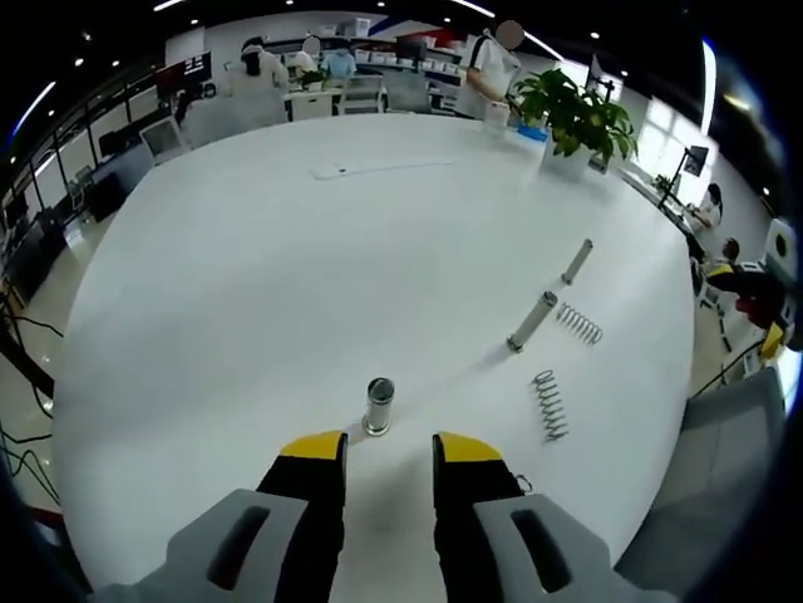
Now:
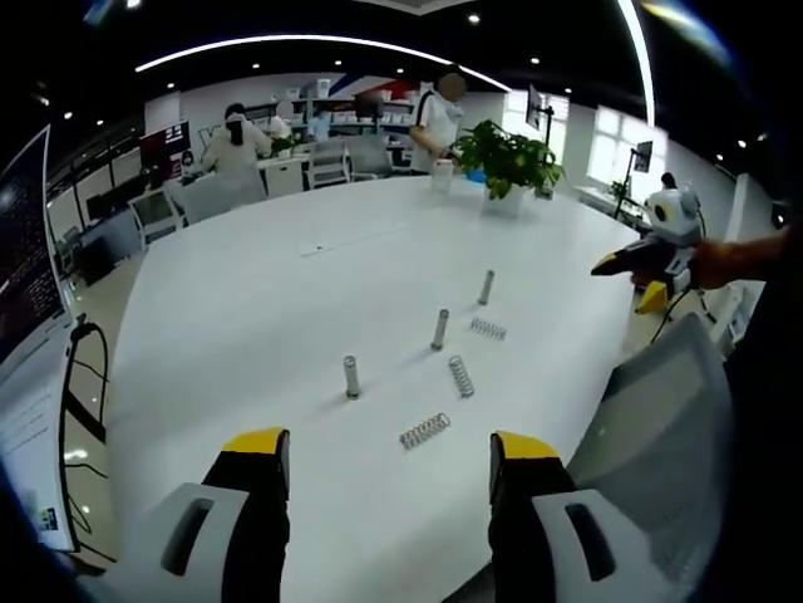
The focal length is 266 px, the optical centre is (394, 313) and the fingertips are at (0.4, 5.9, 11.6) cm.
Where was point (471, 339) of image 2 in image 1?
[555, 338]
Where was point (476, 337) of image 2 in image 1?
[562, 335]
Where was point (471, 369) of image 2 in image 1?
[562, 393]
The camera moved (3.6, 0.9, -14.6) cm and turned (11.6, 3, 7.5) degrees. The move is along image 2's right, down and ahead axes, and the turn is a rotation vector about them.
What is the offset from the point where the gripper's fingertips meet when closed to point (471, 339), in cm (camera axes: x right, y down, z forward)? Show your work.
In image 1: (555, 338)
Lens distortion: too large to triangulate
Depth by eye ~ 35.4 cm
Right of the camera ~ 10.6 cm
Down from the camera ~ 3.7 cm
From the fingertips = (right, down, depth) - fingertips = (10.6, 3.7, 35.4) - (0.4, 5.9, 11.6) = (10.2, -2.2, 23.8) cm
Between the fingers? no
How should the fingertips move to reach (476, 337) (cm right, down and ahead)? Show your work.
In image 1: (562, 335)
Lens distortion: too large to triangulate
Depth by eye ~ 35.8 cm
Right of the camera ~ 11.4 cm
Down from the camera ~ 3.4 cm
From the fingertips = (right, down, depth) - fingertips = (11.4, 3.4, 35.8) - (0.4, 5.9, 11.6) = (11.0, -2.5, 24.2) cm
Between the fingers? no
